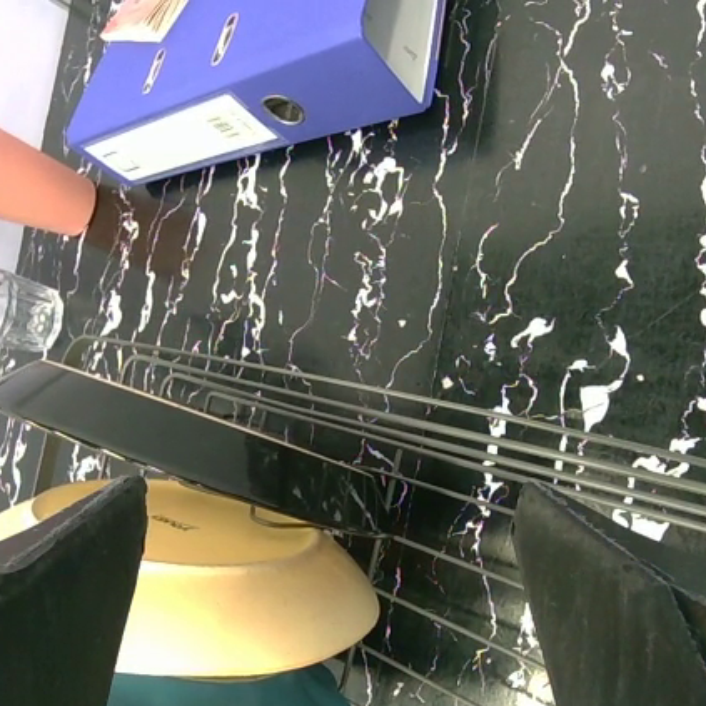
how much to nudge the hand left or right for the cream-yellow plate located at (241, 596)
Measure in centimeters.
3.2 cm left.
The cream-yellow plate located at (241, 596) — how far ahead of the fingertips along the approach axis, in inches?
~1.0 in.
